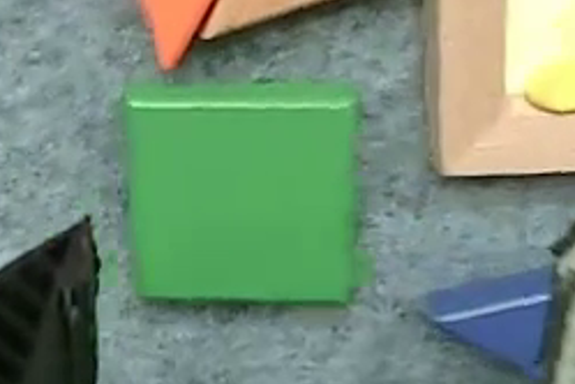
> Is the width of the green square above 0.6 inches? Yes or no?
Yes
